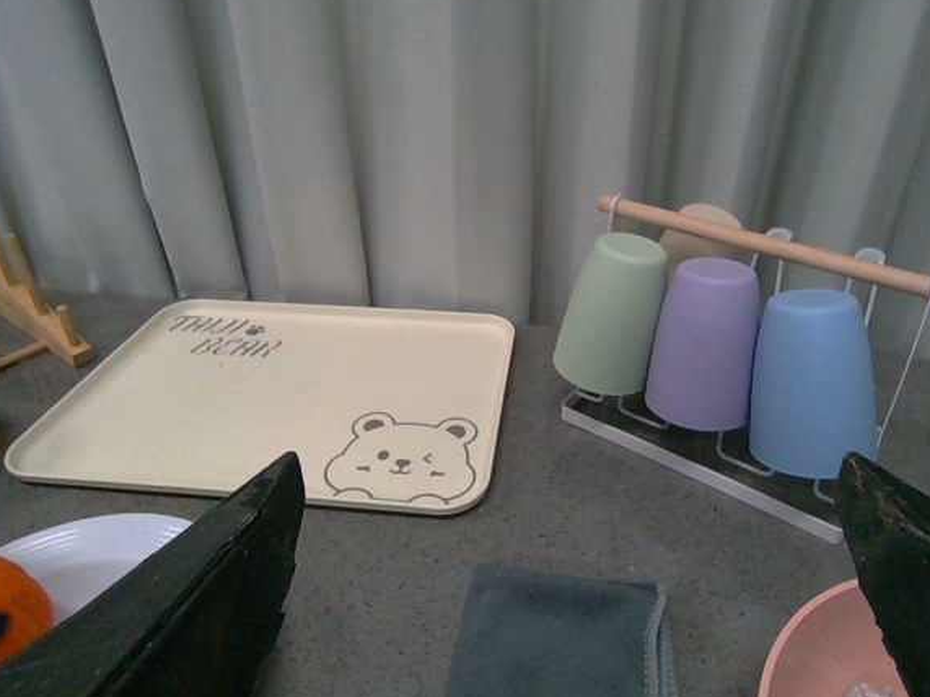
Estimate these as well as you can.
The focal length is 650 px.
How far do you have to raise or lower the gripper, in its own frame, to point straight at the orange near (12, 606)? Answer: down: 22.6 cm
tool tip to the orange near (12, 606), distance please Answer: 37.5 cm
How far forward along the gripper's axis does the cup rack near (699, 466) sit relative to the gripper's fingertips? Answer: 29.3 cm
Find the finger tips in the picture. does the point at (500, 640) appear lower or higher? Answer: lower
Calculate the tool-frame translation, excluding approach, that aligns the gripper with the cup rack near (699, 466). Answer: right: 13.8 cm, down: 26.7 cm
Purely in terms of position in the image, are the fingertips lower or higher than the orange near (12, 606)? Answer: higher
